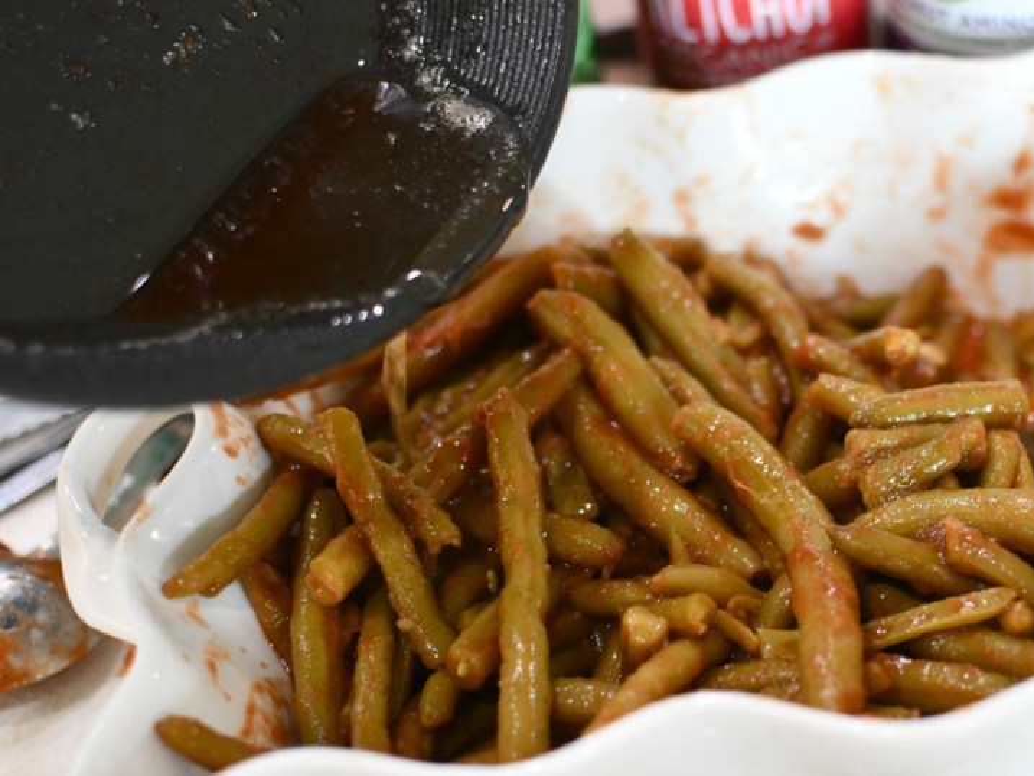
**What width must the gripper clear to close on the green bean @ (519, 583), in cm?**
0.8

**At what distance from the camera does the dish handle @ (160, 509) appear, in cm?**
38.1

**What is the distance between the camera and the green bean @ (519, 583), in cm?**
36.9

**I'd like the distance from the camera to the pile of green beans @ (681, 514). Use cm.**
39.0

